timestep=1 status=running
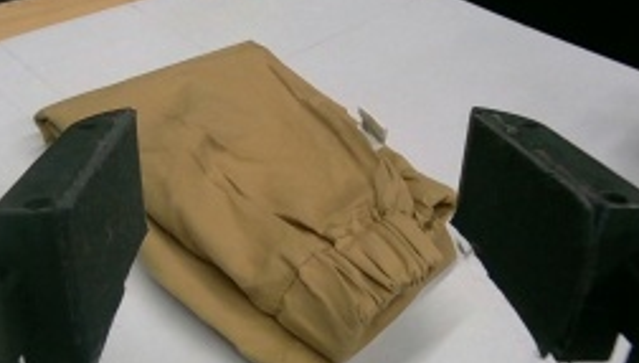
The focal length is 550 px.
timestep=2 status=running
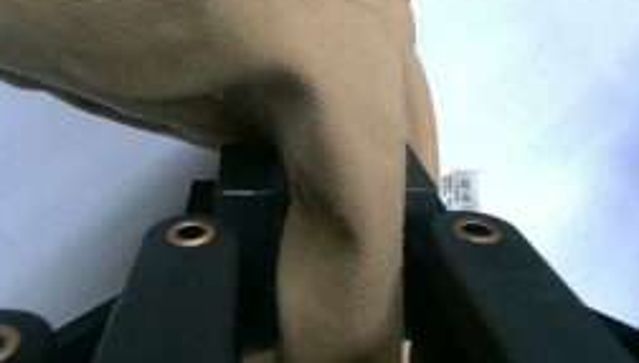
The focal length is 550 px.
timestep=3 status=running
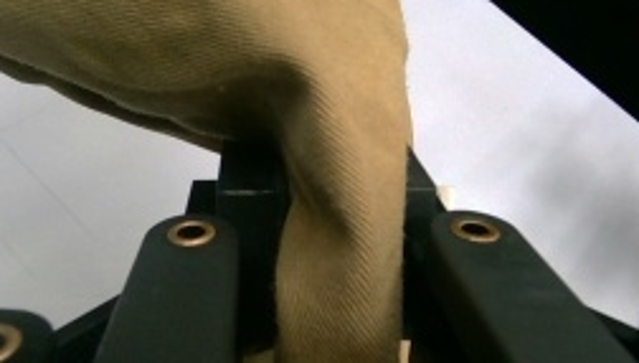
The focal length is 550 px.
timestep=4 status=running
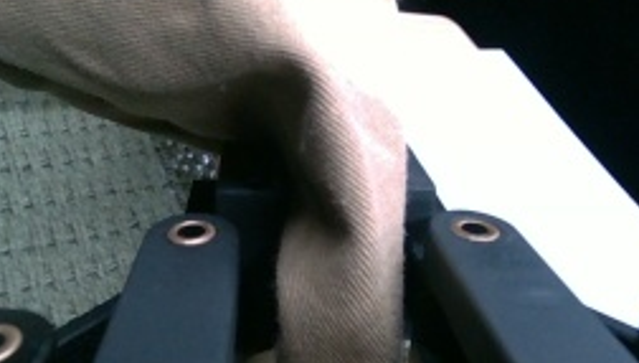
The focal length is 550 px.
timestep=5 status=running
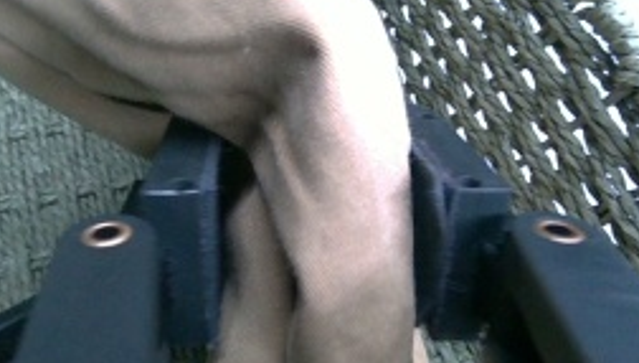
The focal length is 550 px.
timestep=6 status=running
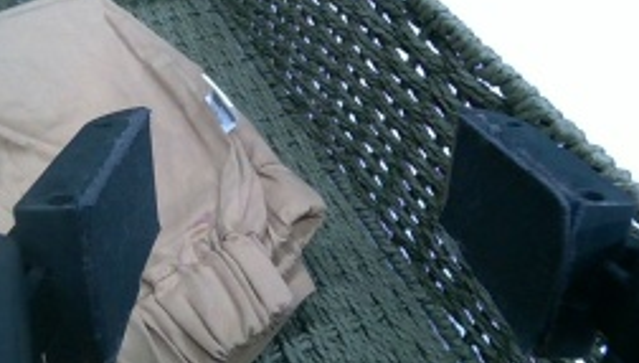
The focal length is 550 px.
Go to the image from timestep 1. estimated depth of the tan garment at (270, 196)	28.5 centimeters
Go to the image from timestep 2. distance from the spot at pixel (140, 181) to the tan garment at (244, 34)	13.6 centimeters
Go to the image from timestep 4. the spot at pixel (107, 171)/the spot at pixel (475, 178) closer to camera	the spot at pixel (107, 171)
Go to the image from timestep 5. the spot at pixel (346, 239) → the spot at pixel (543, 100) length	10.4 centimeters
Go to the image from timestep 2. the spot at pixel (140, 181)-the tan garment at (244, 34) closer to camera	the tan garment at (244, 34)
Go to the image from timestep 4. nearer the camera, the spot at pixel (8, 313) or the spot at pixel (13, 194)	the spot at pixel (8, 313)
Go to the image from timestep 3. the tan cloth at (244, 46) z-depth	7.8 centimeters
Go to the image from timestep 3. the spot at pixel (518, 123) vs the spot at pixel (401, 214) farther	the spot at pixel (518, 123)
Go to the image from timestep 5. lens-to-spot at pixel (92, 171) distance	19.2 centimeters
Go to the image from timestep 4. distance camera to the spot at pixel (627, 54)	106.7 centimeters
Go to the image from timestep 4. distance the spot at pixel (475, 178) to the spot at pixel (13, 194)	40.8 centimeters
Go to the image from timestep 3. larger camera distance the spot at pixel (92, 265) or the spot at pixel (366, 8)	the spot at pixel (92, 265)
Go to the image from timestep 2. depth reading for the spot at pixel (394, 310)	8.2 centimeters
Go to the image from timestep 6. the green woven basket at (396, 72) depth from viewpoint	21.9 centimeters
